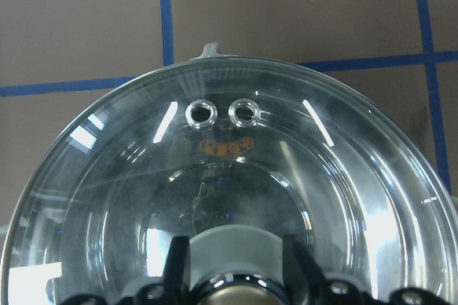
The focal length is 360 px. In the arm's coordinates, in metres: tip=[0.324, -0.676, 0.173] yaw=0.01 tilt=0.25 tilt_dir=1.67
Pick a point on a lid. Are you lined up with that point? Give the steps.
Lid: at (205, 110)
Where the gripper would land: (235, 256)
Error right in the picture ≈ -0.014 m
Error up in the picture ≈ 0.076 m
Picture right, in the arm's axes = (cos(yaw), sin(yaw)) = (cos(0.01), sin(0.01)) = (1.000, 0.010)
Picture up, in the arm's axes = (-sin(yaw), cos(yaw)) = (-0.010, 1.000)
Move = error right × picture right + error up × picture up = -0.014 × (1.000, 0.010) + 0.076 × (-0.010, 1.000) = (-0.015, 0.076) m
Goal = tip + move = (0.324, -0.676) + (-0.015, 0.076) = (0.309, -0.600) m
Length of the move = √((-0.015)² + 0.076²) = 0.077 m
Lined up (within 0.02 m)? 0.077 ≥ 0.02, so no
